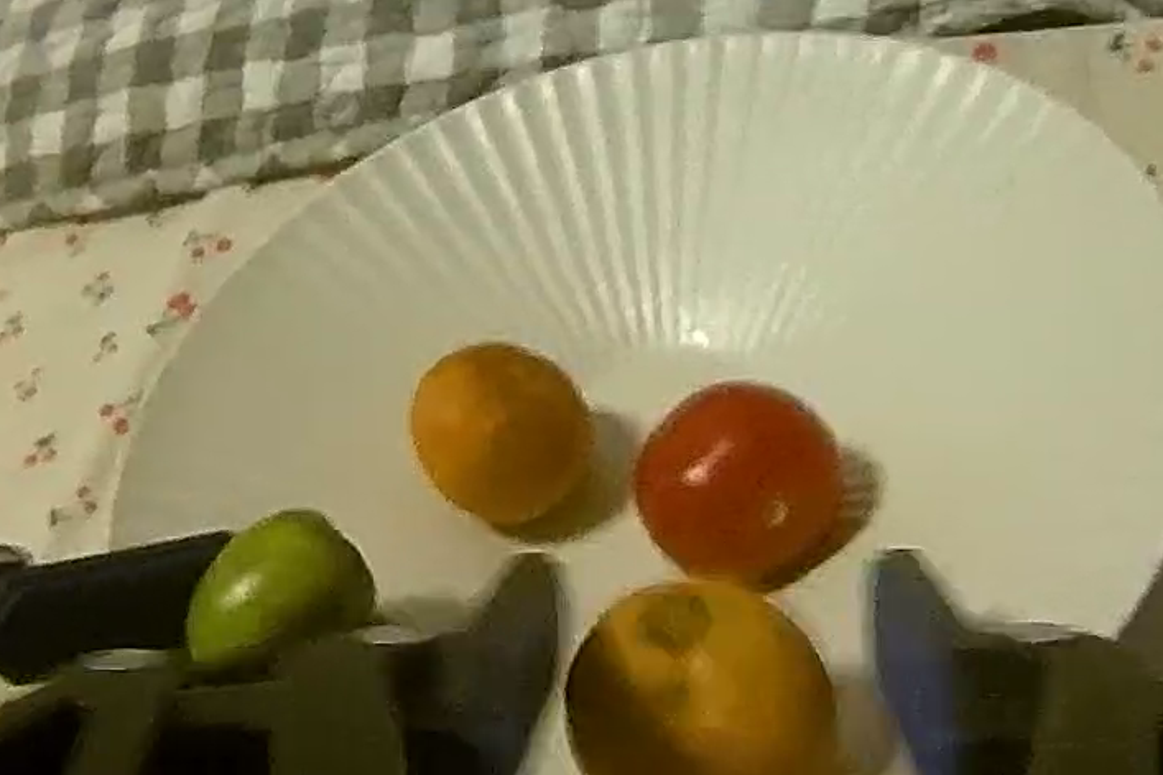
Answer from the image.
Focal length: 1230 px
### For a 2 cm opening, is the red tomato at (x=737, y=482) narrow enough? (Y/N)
N

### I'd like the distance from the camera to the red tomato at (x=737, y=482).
Roughly 20.9 cm

